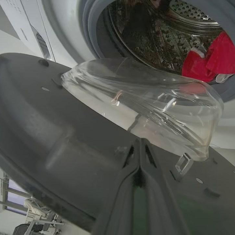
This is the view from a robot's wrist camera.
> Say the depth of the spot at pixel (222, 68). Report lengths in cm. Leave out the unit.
33.2
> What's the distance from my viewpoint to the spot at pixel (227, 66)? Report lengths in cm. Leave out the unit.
31.6
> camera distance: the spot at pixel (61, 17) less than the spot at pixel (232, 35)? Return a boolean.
False
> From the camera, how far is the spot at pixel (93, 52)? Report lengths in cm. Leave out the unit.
35.1
